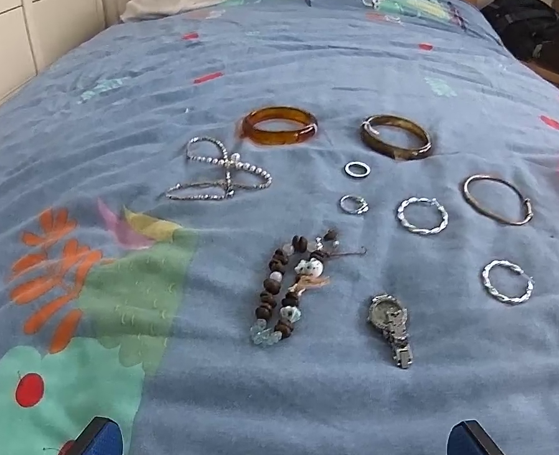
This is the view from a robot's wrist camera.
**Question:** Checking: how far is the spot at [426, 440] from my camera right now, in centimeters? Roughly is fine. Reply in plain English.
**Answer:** In camera coordinates, the spot at [426, 440] has a depth of 16 centimeters.

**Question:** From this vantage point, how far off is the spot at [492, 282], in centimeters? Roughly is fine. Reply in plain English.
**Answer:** The spot at [492, 282] is at a depth of 24 centimeters.

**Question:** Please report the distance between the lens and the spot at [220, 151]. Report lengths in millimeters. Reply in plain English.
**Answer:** The estimated depth of the spot at [220, 151] from the camera is 355 millimeters.

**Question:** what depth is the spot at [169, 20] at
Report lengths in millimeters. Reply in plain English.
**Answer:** The camera is separated from the spot at [169, 20] by 1016 millimeters.

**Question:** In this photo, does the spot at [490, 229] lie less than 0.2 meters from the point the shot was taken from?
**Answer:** no

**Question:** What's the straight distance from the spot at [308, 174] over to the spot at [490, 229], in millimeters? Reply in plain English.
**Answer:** The actual distance between the spot at [308, 174] and the spot at [490, 229] is close to 157 millimeters.

